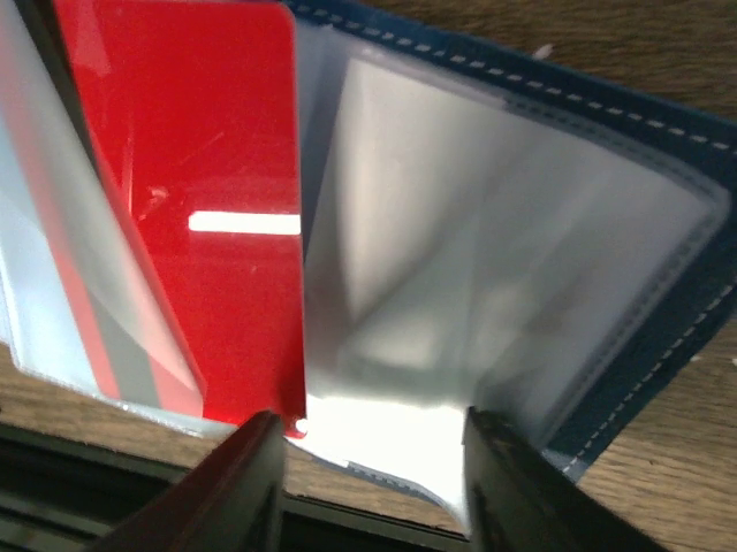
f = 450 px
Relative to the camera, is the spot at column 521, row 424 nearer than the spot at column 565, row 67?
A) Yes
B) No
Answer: B
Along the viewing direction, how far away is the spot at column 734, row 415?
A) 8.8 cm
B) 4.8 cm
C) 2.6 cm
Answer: A
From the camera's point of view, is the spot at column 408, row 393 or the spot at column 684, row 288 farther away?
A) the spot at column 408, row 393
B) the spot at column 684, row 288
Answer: A
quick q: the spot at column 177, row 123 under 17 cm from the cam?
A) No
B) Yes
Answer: B
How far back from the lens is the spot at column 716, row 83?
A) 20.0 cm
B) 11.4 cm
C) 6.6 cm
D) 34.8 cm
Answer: C
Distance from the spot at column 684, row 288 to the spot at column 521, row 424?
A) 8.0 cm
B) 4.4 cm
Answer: B
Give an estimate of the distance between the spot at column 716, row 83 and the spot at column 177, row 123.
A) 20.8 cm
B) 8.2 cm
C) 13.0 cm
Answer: B
